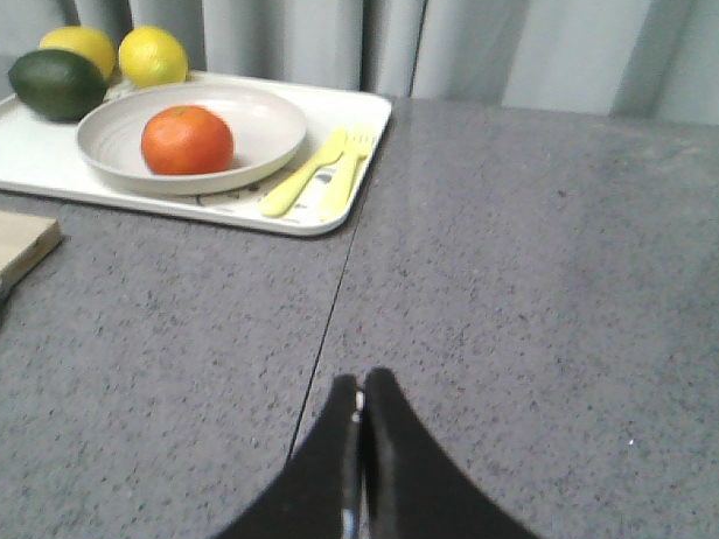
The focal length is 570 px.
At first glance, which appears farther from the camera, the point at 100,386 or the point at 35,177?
the point at 35,177

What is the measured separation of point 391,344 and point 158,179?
228 millimetres

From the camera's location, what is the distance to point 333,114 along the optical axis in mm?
622

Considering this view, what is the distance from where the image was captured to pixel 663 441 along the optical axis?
12.01 inches

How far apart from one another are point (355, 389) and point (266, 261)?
0.318 m

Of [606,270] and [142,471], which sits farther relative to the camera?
[606,270]

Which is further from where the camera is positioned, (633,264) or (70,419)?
(633,264)

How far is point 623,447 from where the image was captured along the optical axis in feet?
0.989

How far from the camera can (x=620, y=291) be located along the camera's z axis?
1.329 ft

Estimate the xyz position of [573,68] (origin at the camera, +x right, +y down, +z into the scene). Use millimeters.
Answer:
(240, -225, 644)

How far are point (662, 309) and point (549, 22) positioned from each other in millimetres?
376

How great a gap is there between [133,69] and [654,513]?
58.5 cm

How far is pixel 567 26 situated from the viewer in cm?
62.0

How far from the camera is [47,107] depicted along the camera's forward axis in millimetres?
551

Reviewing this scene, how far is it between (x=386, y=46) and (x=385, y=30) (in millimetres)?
16

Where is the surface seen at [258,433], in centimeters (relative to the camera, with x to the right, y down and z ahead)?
(-5.2, 8.4, 29.9)

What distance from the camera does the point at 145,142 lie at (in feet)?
1.491

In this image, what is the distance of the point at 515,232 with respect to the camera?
0.460 m

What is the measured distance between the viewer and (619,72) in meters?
0.632

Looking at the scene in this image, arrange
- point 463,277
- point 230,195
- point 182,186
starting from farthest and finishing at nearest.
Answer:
point 230,195
point 182,186
point 463,277

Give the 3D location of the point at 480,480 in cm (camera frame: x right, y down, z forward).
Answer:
(5.9, 10.2, 28.3)

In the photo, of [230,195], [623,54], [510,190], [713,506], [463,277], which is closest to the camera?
[713,506]

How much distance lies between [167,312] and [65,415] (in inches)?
3.41
